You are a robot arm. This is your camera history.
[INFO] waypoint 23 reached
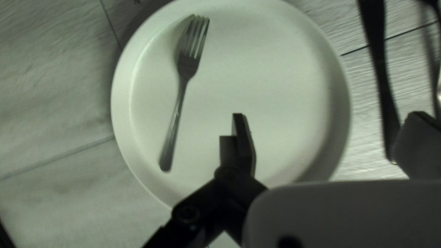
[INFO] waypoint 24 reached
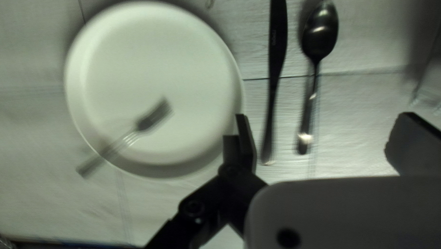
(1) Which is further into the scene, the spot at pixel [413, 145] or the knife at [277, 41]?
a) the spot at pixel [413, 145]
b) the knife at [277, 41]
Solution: b)
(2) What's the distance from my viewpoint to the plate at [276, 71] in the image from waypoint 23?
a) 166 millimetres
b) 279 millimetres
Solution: b)
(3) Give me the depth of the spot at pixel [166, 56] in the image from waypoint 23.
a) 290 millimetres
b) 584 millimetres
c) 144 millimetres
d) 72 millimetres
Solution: a)
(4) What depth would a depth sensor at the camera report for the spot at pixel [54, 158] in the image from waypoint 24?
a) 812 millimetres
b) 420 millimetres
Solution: b)
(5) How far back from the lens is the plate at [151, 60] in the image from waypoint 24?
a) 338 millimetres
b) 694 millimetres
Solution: a)
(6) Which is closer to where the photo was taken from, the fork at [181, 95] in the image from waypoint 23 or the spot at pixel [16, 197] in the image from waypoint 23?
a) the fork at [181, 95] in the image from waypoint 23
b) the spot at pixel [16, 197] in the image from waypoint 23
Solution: a)
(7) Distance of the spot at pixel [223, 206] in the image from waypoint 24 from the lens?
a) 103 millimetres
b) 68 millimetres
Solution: a)
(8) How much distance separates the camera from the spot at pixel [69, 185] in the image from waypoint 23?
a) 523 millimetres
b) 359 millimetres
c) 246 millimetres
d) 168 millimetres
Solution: b)
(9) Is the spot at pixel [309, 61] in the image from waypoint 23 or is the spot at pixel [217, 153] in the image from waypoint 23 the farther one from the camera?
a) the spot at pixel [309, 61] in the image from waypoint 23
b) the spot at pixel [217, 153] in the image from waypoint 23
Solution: b)
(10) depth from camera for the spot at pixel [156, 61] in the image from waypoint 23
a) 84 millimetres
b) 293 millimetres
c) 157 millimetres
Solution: b)
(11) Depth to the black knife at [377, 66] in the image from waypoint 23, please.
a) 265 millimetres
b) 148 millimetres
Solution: a)
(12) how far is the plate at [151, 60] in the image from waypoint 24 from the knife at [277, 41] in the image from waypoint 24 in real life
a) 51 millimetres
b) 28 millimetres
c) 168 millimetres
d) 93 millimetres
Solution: c)
